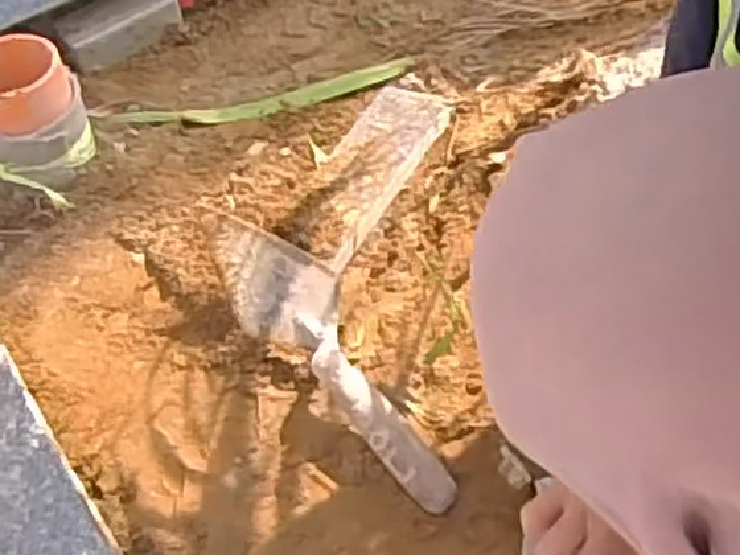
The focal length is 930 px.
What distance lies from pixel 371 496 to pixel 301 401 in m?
0.089

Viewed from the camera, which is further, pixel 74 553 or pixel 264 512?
pixel 264 512

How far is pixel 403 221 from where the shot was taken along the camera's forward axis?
764 mm

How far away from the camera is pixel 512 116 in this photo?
30.28 inches

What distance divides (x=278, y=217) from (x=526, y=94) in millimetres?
229

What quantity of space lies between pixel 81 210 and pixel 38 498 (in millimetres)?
315

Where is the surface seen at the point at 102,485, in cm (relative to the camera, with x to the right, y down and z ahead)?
(-18.6, 14.4, 64.1)

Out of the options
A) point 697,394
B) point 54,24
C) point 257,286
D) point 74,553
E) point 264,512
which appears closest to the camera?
point 697,394

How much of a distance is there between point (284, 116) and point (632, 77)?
0.312 metres

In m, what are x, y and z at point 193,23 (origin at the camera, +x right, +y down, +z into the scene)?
(-0.180, -0.260, 0.932)

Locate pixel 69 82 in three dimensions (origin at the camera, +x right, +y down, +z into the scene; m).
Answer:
(-0.259, -0.168, 0.779)

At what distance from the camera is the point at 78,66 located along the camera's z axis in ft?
2.897

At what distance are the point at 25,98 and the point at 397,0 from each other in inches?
17.13

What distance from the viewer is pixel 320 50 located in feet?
3.094

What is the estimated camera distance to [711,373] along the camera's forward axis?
7.48 inches

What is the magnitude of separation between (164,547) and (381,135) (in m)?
0.383

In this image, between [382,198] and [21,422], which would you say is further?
[382,198]

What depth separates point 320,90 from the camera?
2.905 ft

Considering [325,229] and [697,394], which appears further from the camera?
[325,229]

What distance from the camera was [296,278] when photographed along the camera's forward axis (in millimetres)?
697

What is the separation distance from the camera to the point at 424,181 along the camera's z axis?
0.776 metres

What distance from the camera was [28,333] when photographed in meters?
0.724

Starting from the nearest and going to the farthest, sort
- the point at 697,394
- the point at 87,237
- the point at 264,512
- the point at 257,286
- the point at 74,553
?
the point at 697,394 → the point at 74,553 → the point at 264,512 → the point at 257,286 → the point at 87,237
